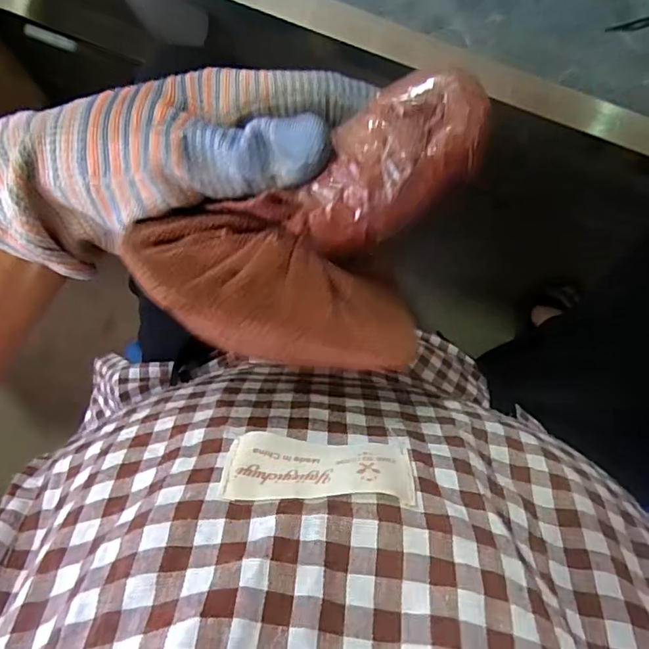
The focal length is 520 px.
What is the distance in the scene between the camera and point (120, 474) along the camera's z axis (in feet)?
0.60

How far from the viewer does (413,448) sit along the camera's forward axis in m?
0.19

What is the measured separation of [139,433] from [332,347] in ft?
0.29

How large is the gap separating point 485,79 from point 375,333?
0.27 meters

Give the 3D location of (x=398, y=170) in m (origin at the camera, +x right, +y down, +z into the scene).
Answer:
(0.026, -0.055, 0.186)

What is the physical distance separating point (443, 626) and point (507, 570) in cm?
2.9

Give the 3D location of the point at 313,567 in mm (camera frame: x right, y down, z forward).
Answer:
(-3, 68, 145)

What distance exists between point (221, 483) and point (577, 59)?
37.3 centimetres

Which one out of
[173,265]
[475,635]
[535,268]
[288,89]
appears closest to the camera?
[475,635]

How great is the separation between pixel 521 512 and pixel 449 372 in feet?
0.56

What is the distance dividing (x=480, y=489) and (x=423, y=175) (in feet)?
0.37

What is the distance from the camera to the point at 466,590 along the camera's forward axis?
0.15 meters

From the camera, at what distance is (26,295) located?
23.3 cm

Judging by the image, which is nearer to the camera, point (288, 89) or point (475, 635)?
point (475, 635)

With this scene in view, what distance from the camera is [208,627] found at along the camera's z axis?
0.13m

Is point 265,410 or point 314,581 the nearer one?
point 314,581

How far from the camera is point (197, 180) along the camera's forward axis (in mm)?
184

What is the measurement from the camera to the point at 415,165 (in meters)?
0.18

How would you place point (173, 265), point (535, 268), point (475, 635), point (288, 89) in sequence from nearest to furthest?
1. point (475, 635)
2. point (173, 265)
3. point (288, 89)
4. point (535, 268)

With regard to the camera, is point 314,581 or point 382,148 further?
point 382,148

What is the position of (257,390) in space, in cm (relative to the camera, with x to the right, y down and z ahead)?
(-3.0, 2.9, 23.0)

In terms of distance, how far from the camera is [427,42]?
0.36 meters

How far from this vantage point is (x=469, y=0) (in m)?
0.36
